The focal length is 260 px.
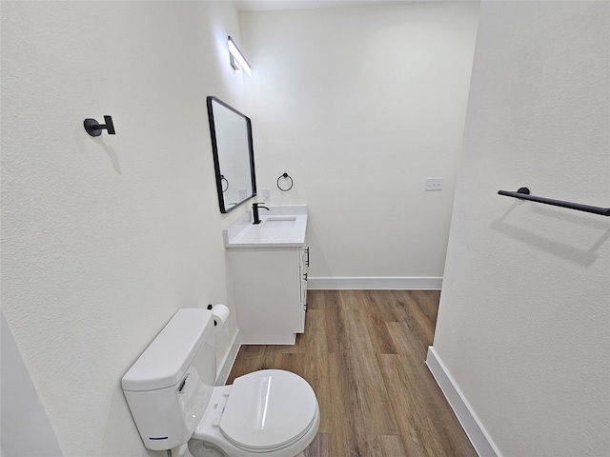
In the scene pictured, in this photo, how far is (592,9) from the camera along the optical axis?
2.38 feet

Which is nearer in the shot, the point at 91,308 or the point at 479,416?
the point at 91,308

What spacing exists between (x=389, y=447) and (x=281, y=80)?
2692 mm

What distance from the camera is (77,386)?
625mm

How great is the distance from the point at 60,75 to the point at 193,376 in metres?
0.95

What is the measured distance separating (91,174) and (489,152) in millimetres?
1488

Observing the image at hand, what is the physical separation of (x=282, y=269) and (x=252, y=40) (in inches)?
78.0

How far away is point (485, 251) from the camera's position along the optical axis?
120 cm

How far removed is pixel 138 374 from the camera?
2.54 ft

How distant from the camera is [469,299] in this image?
132 cm

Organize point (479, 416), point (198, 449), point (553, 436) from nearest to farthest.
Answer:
point (553, 436) < point (198, 449) < point (479, 416)

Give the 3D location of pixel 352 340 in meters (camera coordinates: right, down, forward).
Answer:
(0.37, 0.89, 2.04)

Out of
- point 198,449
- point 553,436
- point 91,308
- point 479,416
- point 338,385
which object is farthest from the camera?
point 338,385

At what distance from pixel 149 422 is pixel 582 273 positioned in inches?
55.5

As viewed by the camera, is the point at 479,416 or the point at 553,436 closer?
the point at 553,436

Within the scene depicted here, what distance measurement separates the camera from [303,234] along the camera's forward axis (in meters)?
1.91

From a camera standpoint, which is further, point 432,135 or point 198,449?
point 432,135

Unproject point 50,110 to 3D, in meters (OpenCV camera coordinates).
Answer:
(-0.57, -0.26, 0.57)

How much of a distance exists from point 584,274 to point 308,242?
6.80ft

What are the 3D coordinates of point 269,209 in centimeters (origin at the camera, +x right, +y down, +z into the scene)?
(-35, -18, 253)

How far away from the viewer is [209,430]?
0.98 meters

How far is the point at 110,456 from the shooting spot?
0.72 m

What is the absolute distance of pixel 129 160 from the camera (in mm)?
823
